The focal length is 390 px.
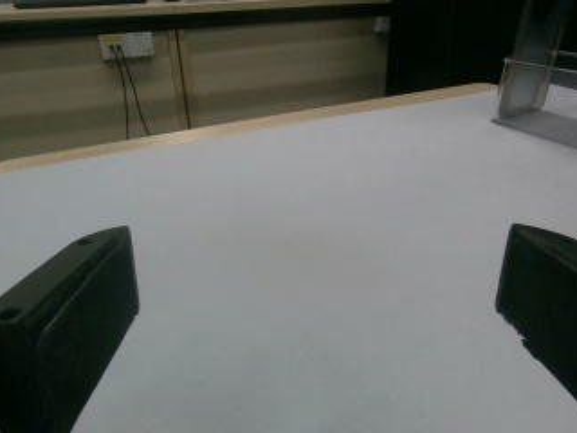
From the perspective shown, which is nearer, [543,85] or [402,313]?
[402,313]

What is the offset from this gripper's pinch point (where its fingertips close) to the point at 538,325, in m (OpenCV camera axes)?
(0.046, 0.016, -0.030)

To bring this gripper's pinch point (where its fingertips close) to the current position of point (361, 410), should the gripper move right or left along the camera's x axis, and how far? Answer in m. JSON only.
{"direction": "right", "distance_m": 0.025}

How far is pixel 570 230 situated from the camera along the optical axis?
28.7 centimetres

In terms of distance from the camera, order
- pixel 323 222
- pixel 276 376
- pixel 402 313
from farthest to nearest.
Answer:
pixel 323 222
pixel 402 313
pixel 276 376

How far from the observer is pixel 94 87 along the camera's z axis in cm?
131.3

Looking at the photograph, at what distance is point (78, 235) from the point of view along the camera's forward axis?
280mm

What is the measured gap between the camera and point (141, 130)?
4.810ft

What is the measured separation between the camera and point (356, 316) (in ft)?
0.71

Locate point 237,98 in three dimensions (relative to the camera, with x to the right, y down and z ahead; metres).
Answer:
(-0.212, -0.484, 1.600)

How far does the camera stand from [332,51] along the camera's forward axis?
1.72 m

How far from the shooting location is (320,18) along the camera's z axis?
1.55 m

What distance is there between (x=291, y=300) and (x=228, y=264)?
5.2 centimetres

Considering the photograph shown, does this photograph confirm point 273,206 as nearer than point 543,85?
Yes

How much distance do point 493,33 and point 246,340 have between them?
1.47 meters

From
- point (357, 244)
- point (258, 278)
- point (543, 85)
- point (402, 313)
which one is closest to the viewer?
point (402, 313)

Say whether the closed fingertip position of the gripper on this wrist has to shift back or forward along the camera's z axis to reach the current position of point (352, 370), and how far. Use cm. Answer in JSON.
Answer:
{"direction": "forward", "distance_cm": 7.2}

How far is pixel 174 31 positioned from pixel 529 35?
4.033 feet

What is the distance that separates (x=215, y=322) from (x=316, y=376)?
0.204ft

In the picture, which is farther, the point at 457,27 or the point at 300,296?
the point at 457,27

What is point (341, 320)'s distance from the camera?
0.697 feet

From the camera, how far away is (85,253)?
7.8 centimetres

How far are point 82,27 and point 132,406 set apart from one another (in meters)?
1.37

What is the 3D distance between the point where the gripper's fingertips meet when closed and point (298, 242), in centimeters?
16.0

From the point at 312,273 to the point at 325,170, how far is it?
0.15 m

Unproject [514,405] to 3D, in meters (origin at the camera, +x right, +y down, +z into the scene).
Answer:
(0.098, 0.082, 0.172)

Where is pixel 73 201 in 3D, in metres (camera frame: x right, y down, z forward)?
(-0.180, -0.013, 0.321)
